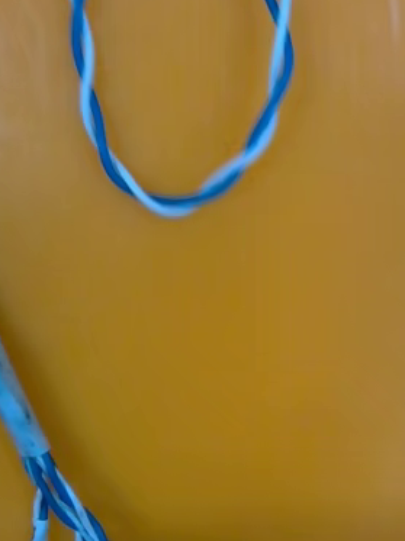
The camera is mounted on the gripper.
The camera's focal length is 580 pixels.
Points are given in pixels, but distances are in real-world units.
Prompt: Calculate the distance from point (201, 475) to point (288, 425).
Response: Straight line: 1.7 cm.

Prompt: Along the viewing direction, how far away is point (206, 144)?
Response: 8.0 cm or so.

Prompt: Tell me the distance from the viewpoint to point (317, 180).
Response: It's about 8.2 cm away.

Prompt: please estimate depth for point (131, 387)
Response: Roughly 8.8 cm from the viewpoint.

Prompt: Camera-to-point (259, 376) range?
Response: 8.8 cm, roughly.

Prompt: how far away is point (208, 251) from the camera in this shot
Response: I'd estimate 8.4 cm.

